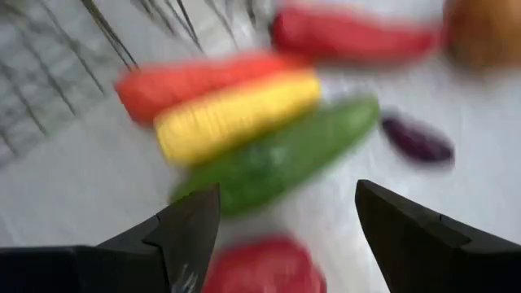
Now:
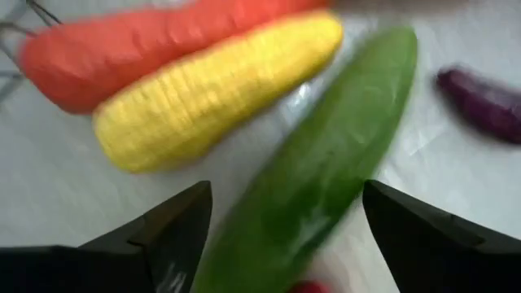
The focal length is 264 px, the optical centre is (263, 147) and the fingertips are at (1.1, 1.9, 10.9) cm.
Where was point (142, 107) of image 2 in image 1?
[190, 120]
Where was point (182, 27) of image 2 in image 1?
[220, 75]
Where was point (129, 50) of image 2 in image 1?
[185, 87]
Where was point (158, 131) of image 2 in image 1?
[197, 135]
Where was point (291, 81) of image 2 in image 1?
[286, 114]
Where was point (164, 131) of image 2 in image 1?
[202, 136]
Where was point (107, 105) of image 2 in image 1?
[168, 117]
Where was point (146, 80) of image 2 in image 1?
[195, 105]
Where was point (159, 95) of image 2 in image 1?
[203, 114]
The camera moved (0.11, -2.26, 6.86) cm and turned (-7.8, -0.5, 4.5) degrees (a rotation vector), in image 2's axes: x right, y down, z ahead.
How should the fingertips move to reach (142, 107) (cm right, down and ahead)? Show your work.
Match in image 1: (190, 120)
Lens distortion: small
With the camera's turn undone = (190, 120) rotated by (7.8, 0.5, -4.5) degrees = (188, 89)
Parallax in x = 188 - 142 = 46 px
Pixels from centre = 188 - 263 = -75 px
Depth = (focal length · move right - pixels from centre · move ahead) / parallax = (264 · 0.11 - (-75) · 6.86) / 46 = (29.04 - (-514.5)) / 46 = 543.54 / 46 = 11.8 cm
Right of the camera = (x - centre x) · depth / focal length = (142 - 263) · 11.8 / 264 = -5.4 cm
Down from the camera = (y - centre y) · depth / focal length = (107 - 147) · 11.8 / 264 = -1.8 cm
From the fingertips = (right, down, depth) - fingertips = (-5.4, -1.8, 11.8) - (1.1, 1.9, 10.9) = (-6.5, -3.7, 0.9) cm
Is that point where the fingertips would close? no
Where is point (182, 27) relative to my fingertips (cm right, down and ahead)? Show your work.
Match in image 1: (220, 75)
Lens distortion: small
With the camera's turn undone = (220, 75) rotated by (7.8, 0.5, -4.5) degrees = (213, 39)
Parallax in x = 213 - 182 = 31 px
Pixels from centre = 213 - 263 = -50 px
Depth = (focal length · move right - pixels from centre · move ahead) / parallax = (264 · 0.11 - (-50) · 6.86) / 31 = (29.04 - (-343)) / 31 = 372.04 / 31 = 12.0 cm
Right of the camera = (x - centre x) · depth / focal length = (182 - 263) · 12.0 / 264 = -3.7 cm
Down from the camera = (y - centre y) · depth / focal length = (27 - 147) · 12.0 / 264 = -5.5 cm
From the fingertips = (right, down, depth) - fingertips = (-3.7, -5.5, 12.0) - (1.1, 1.9, 10.9) = (-4.8, -7.4, 1.1) cm
Is that point where the fingertips would close? no
